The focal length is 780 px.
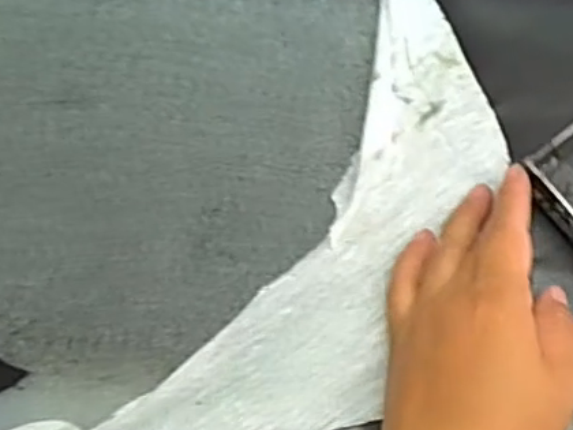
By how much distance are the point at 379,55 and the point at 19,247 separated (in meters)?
0.211

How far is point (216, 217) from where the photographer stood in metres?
0.425

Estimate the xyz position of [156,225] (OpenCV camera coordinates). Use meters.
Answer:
(-0.063, 0.006, 0.432)

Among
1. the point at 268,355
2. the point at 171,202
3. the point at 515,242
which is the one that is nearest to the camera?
the point at 515,242

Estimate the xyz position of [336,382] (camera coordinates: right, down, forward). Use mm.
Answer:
(25, 80, 373)

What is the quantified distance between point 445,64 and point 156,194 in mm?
168

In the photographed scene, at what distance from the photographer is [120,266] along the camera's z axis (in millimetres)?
429

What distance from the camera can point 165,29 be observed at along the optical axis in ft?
1.550

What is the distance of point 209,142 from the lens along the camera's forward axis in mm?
440

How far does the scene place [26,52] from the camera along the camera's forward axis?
48.6cm

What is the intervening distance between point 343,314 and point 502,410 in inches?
4.35

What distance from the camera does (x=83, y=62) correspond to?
47.7 cm

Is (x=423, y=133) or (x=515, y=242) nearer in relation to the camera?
(x=515, y=242)

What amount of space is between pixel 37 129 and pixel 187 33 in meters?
0.095

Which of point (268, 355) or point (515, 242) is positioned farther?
point (268, 355)

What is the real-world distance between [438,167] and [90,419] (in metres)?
0.207

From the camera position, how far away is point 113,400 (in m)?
0.400

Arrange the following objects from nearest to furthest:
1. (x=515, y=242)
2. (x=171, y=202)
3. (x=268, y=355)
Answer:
(x=515, y=242), (x=268, y=355), (x=171, y=202)

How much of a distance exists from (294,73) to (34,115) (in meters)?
0.141

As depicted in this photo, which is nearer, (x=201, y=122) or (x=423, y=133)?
(x=423, y=133)

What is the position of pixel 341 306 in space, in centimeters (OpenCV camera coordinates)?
(2.8, 4.5, 38.6)

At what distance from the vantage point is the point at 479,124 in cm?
40.0

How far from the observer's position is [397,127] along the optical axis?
1.326ft
